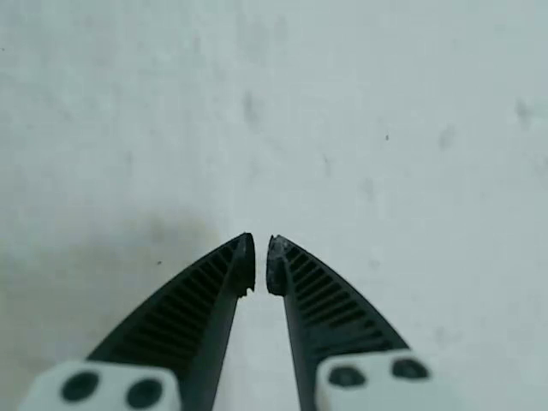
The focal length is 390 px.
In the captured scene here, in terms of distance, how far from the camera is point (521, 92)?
221mm

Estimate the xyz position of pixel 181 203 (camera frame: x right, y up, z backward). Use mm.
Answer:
(-33, -2, -147)

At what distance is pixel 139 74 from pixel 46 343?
0.099m

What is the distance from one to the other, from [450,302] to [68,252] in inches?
6.57

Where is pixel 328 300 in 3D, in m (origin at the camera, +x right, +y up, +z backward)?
(0.015, -0.026, -0.099)

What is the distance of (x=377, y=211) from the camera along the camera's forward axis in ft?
0.584

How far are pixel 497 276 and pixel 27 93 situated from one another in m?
0.222

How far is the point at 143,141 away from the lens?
145 mm

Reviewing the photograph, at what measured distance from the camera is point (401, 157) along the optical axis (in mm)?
186

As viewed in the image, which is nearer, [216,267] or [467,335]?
[216,267]

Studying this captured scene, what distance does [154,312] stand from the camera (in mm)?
94

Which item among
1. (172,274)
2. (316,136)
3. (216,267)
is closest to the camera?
(216,267)

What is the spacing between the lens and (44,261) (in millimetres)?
129

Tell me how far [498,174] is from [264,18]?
0.145 meters

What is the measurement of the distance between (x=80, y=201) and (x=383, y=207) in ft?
0.413

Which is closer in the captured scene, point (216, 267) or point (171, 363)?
point (171, 363)

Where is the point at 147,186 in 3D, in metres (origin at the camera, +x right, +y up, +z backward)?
(-0.045, 0.005, -0.144)

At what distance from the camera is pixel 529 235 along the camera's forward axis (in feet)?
0.687

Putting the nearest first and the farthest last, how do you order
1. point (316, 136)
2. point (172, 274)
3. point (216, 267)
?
point (216, 267)
point (172, 274)
point (316, 136)

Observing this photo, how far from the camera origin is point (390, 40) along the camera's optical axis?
0.192 m

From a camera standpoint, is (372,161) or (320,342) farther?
(372,161)

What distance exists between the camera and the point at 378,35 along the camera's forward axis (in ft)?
0.624

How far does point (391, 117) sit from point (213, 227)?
10.2cm
